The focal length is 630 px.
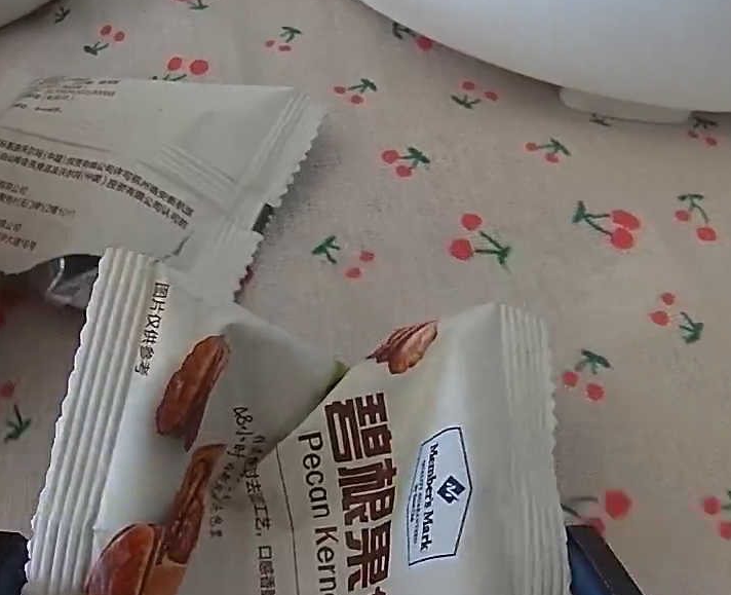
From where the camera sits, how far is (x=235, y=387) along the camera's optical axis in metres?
0.108

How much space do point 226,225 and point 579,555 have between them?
0.105 meters

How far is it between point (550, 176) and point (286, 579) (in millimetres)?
129

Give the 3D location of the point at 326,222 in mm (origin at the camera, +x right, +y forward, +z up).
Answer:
(-9, 178, 18)

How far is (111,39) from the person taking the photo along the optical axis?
21.4cm

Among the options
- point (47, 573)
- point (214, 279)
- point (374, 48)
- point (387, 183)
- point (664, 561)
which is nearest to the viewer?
point (47, 573)

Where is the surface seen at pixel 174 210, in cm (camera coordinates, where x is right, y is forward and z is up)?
(-4.2, 16.0, 1.9)

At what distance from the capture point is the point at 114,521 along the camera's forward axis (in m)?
0.094

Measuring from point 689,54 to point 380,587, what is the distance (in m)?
0.156

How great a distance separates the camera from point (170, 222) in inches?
6.25

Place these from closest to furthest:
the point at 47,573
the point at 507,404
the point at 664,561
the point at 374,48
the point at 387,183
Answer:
the point at 47,573 → the point at 507,404 → the point at 664,561 → the point at 387,183 → the point at 374,48

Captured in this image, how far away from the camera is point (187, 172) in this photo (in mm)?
164

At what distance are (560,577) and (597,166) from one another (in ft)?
0.413

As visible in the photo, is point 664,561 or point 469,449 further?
point 664,561

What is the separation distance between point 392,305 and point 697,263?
0.079 m

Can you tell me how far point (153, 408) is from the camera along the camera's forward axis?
100 millimetres

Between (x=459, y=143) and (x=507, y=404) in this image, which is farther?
(x=459, y=143)

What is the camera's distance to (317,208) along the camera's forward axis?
0.594ft

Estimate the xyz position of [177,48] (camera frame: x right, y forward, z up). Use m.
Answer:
(-0.055, 0.212, 0.075)

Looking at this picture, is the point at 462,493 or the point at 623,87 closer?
the point at 462,493

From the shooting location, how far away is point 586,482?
5.63 inches

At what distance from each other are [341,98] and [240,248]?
0.204 feet

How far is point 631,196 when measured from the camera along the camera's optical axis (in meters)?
0.188
